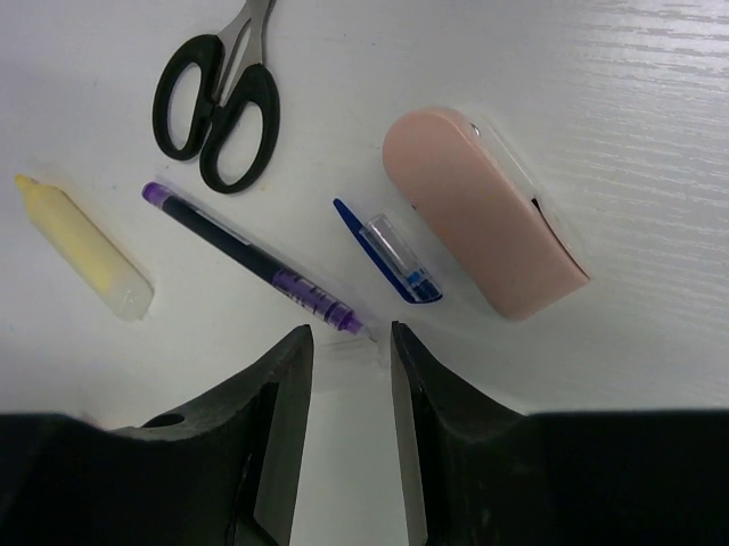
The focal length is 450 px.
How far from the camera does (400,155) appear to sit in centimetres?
11.1

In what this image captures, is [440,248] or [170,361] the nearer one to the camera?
[440,248]

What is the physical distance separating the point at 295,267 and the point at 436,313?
59mm

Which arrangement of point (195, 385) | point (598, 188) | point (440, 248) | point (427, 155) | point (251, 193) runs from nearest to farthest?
1. point (427, 155)
2. point (598, 188)
3. point (440, 248)
4. point (251, 193)
5. point (195, 385)

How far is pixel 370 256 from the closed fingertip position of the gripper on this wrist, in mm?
29

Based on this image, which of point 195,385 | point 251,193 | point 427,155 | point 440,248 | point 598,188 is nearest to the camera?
point 427,155

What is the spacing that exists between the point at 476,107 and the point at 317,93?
0.187 ft

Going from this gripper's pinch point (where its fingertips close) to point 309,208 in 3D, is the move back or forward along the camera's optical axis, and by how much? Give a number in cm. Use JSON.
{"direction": "forward", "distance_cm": 2.2}

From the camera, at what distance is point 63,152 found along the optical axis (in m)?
0.224

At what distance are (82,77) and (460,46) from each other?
17.7cm

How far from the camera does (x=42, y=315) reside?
0.264 meters

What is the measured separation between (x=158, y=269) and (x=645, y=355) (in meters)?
0.200

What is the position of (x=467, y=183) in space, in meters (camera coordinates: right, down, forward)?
(0.024, -0.022, 0.108)

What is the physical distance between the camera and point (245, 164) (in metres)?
0.178

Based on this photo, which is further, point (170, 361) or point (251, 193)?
point (170, 361)

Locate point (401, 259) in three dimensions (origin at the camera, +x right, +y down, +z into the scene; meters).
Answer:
(0.012, -0.006, 0.157)

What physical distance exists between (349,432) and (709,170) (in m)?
0.151

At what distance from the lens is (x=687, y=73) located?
0.376ft

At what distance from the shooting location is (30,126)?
0.230 m

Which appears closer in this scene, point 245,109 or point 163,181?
point 245,109

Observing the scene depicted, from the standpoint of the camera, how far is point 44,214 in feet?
0.736

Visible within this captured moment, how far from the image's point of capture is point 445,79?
140 millimetres

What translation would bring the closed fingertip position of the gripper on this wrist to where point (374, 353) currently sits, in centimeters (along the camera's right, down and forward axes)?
(0.8, 1.0, 2.4)

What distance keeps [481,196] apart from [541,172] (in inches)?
1.49

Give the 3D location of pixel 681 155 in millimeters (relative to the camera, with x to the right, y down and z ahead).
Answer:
(84, -32, 119)

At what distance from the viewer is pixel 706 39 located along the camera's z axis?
112mm

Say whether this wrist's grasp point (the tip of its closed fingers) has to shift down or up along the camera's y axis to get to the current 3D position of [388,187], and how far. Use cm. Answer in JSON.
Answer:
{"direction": "up", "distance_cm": 5.0}
